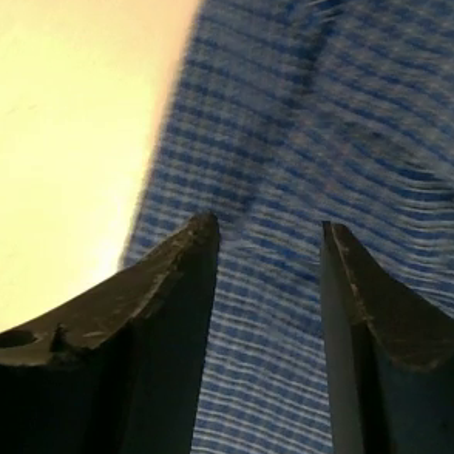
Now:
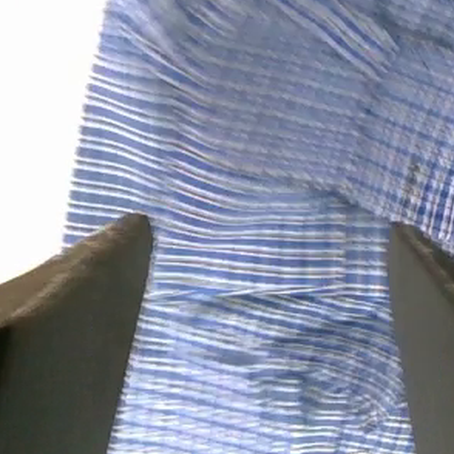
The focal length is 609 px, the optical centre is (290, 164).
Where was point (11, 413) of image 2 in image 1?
on the gripper
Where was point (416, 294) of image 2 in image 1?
on the gripper
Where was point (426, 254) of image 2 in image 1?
on the gripper
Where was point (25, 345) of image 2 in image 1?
on the gripper
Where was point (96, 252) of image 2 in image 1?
on the gripper
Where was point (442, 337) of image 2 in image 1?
on the gripper
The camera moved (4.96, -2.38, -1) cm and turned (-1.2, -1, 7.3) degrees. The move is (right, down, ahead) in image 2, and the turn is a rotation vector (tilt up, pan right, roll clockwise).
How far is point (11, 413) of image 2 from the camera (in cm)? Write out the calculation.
Same point in image 1: it moves with the camera, so can't triangulate
Depth ≈ 7.5 cm
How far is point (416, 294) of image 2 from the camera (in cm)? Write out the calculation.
Same point in image 1: it moves with the camera, so can't triangulate
Depth ≈ 10.8 cm
